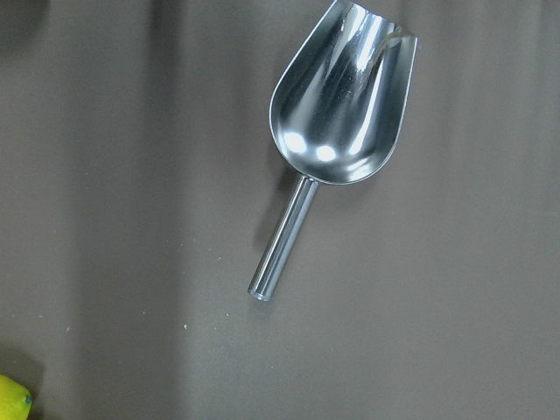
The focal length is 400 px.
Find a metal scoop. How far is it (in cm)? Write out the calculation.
Position in the image: (341, 105)
Edges: (248, 290), (384, 18)
Apparent size = √((384 − 248)² + (290 − 18)²) = 304 px
True size ≈ 23.0 cm
Depth = focal length × true size / apparent size = 400 × 23.0 / 304 = 30.3 cm
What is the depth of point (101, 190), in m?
0.326
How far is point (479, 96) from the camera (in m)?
0.334
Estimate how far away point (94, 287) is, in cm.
33.4
